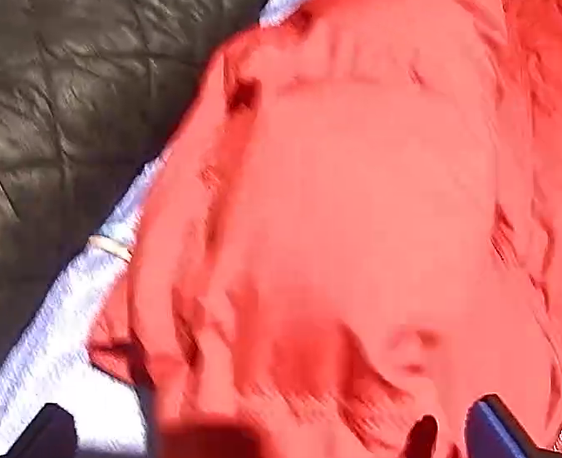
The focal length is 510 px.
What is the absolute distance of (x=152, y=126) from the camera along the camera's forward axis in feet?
1.179

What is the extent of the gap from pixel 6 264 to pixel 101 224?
8.8 cm

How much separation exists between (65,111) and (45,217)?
0.073m

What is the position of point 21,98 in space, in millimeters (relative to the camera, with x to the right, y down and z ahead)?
(-179, -93, 316)

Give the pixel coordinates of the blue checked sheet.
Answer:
(75,365)

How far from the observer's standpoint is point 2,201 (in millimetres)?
296

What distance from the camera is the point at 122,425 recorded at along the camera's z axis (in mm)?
313

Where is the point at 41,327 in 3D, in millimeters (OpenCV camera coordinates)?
(-172, 69, 336)

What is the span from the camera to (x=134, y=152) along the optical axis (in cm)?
35.6

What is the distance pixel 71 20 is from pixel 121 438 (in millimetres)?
307

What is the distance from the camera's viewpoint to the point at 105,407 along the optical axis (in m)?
0.317

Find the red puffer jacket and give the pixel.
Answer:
(441, 231)

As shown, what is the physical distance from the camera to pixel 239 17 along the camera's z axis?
0.389m

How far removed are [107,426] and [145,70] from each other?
0.813 ft

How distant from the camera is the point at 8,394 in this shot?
30.8 cm

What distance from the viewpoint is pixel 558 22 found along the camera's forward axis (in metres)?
0.424
